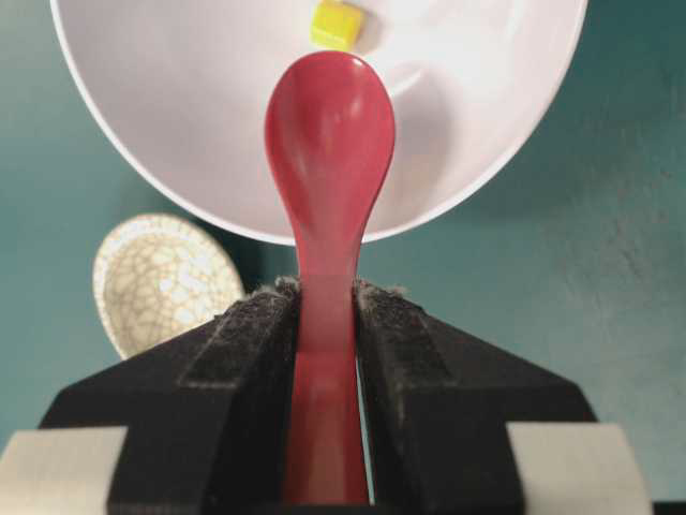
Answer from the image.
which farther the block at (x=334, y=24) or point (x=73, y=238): Point (x=73, y=238).
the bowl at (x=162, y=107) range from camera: 8.6 inches.
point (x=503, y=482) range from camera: 2.8 inches.
